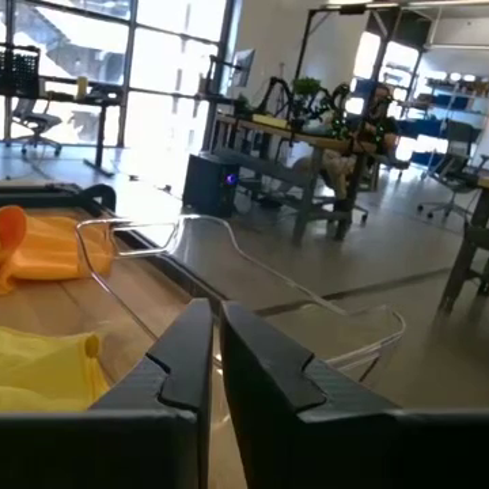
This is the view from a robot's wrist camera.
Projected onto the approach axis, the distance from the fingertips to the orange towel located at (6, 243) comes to thirty-seven centimetres.
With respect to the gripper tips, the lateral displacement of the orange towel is twenty-one centimetres to the left.
